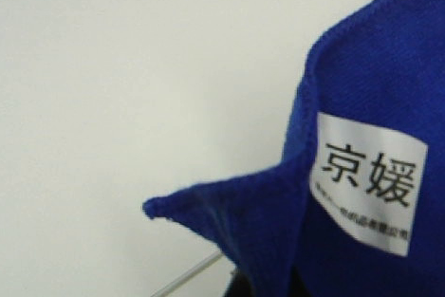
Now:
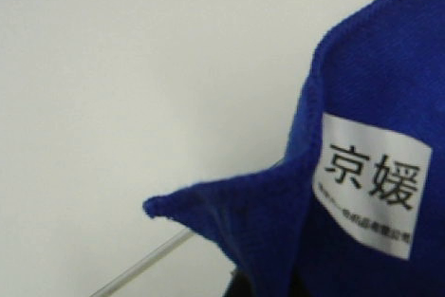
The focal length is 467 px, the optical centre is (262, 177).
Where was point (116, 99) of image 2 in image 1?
[159, 134]
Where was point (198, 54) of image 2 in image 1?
[229, 100]
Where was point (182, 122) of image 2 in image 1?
[216, 158]
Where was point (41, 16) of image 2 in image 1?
[89, 56]
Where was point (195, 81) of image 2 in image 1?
[227, 123]
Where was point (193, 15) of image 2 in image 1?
[224, 65]
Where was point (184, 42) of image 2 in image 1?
[217, 88]
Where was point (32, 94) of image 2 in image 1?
[85, 126]
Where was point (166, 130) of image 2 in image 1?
[203, 164]
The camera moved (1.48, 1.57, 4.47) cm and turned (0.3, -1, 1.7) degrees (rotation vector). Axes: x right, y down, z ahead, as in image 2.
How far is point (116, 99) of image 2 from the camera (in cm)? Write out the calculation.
In image 1: (159, 134)
Lens distortion: small
Without the rotation = (159, 134) rotated by (-0.3, 1, -1.7) degrees = (166, 140)
Parallax in x = 166 − 116 = 50 px
Pixels from centre = 166 − 262 = -96 px
Depth = (focal length × move right − pixels from centre × move ahead) ÷ parallax = (467 × 1.48 − (-96) × 4.47) ÷ 50 = (691.16 − (-429.12)) ÷ 50 = 1120.28 ÷ 50 = 22.4 cm
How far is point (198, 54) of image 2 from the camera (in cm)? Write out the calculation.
In image 1: (229, 100)
Lens distortion: small
Without the rotation = (229, 100) rotated by (-0.3, 1, -1.7) degrees = (235, 103)
Parallax in y = 103 − 54 = 49 px
Pixels from centre = 103 − 177 = -74 px
Depth = (focal length × move down − pixels from centre × move ahead) ÷ parallax = (467 × 1.57 − (-74) × 4.47) ÷ 49 = (733.19 − (-330.78)) ÷ 49 = 1063.97 ÷ 49 = 21.7 cm
